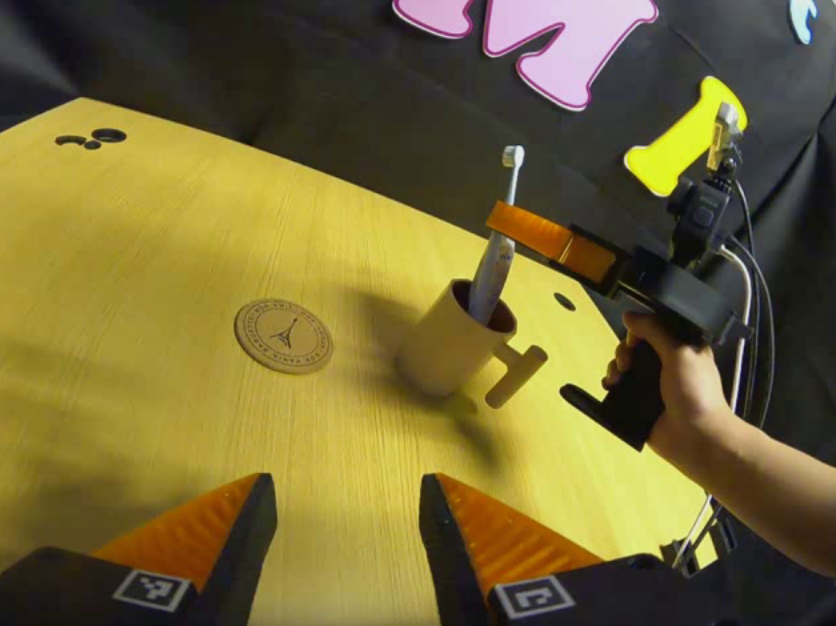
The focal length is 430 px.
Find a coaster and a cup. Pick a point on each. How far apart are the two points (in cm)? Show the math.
Coaster: pixel (283, 336), depth ≈ 36.5 cm
Cup: pixel (450, 341), depth ≈ 36.4 cm
Gap in the image plane ≈ 14.5 cm
Depth gap = 36.5 - 36.4 = 0.1 cm
Distance = √(gap in the image plane² + depth gap²) = √(14.5² + 0.1²) = 14.5 cm
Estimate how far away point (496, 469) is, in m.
0.35
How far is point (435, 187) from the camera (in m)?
0.71
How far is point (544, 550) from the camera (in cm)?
8.6
